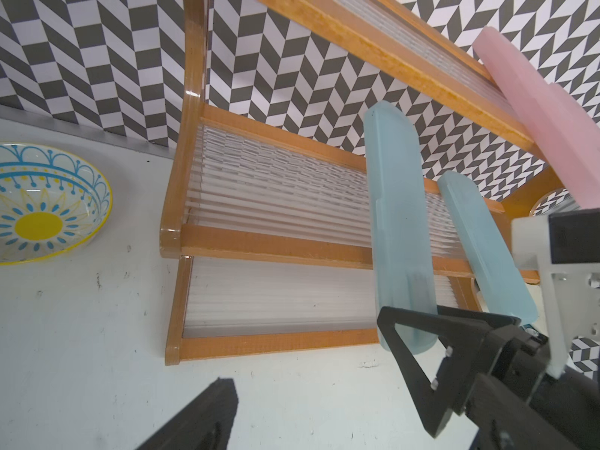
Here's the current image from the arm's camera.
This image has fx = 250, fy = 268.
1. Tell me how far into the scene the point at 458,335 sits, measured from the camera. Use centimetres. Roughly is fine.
The point at 458,335 sits about 14 centimetres away.
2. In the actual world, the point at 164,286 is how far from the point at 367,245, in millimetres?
Around 240 millimetres, point to point.
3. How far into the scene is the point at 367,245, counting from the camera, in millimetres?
Close to 240 millimetres.
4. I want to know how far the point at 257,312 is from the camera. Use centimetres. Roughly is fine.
Around 32 centimetres.
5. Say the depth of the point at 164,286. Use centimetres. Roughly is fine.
It's roughly 32 centimetres from the lens.
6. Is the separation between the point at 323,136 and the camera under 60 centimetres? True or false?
true
